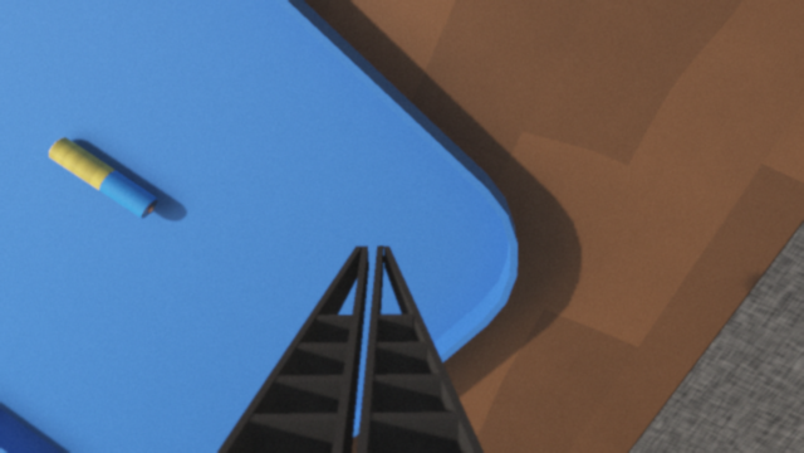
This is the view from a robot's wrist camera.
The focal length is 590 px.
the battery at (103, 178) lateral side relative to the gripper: left
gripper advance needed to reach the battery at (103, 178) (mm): 91
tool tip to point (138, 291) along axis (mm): 93
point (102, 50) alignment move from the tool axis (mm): 110 to the left; 27 up
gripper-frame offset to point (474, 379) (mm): 39 to the right; 111 down; 74 forward
